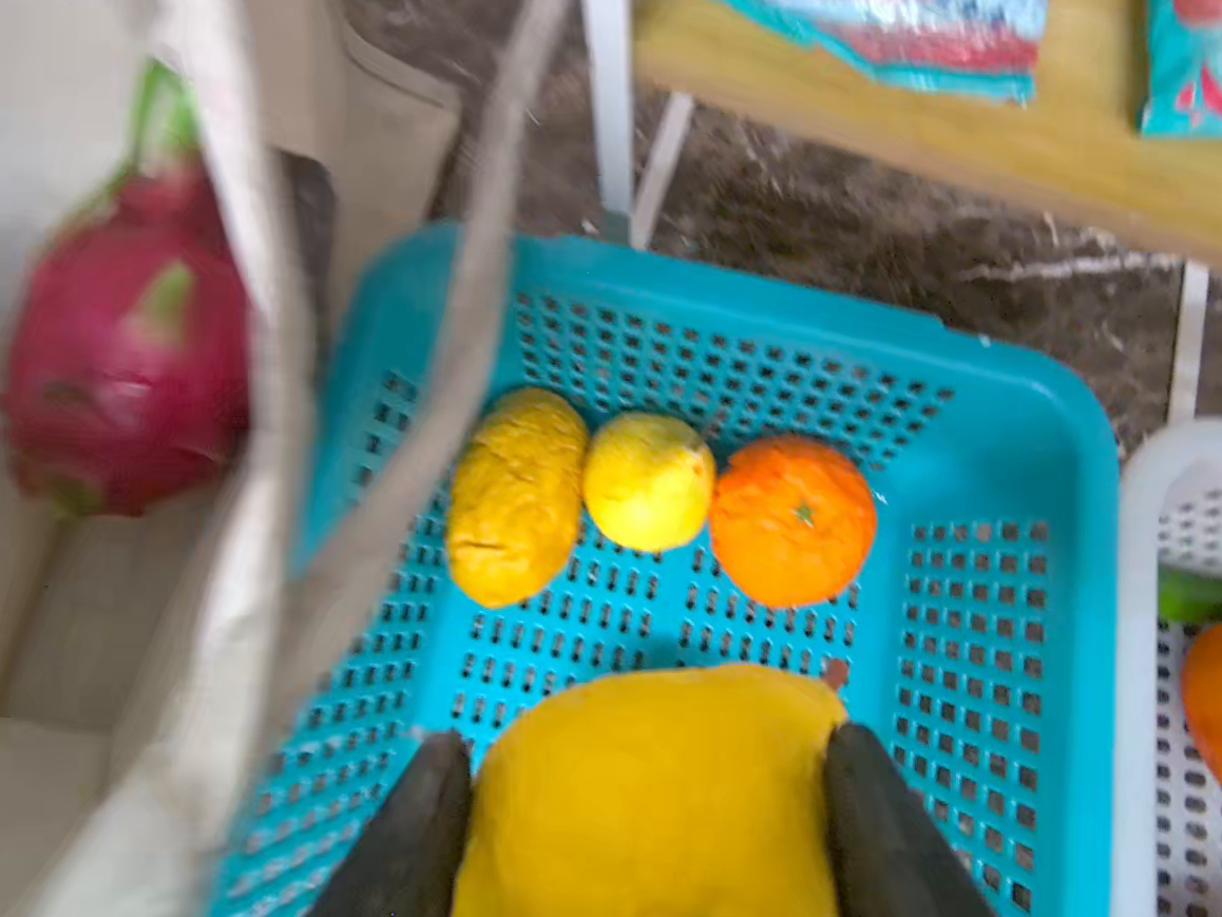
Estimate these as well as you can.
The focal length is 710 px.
In a Cartesian frame with y pointing up over the image, would subtracting the y of the dragon fruit at (128, 367) from the y of the orange at (796, 513) give a positive or negative number? Answer: negative
If the robot grabbed at the view's centre and missed the dragon fruit at (128, 367), on which side of the dragon fruit at (128, 367) did that attempt land, left or right? Answer: right
Using only one horizontal arrow key, which one, right or left, walks a crosshair from the dragon fruit at (128, 367) onto the smooth yellow fruit at (642, 882)? Answer: right
Someone ordered these by distance from the lens, farthest first: the small yellow fruit at (648, 478), then the smooth yellow fruit at (642, 882). Is that wrong or correct? Answer: correct
Sorting objects by depth in ascending order, with depth measured from the camera, which comes last, the smooth yellow fruit at (642, 882) or the small yellow fruit at (648, 478)? Answer: the small yellow fruit
